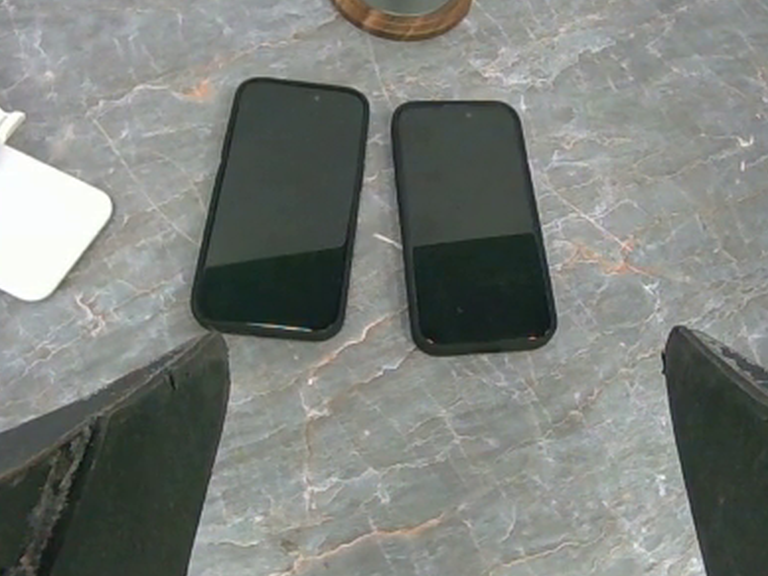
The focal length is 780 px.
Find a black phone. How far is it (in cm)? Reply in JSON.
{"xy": [279, 235], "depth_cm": 39.6}
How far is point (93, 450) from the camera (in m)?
0.093
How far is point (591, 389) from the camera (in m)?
0.397
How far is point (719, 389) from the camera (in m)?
0.120
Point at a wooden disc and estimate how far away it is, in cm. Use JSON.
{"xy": [376, 22], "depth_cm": 47.1}
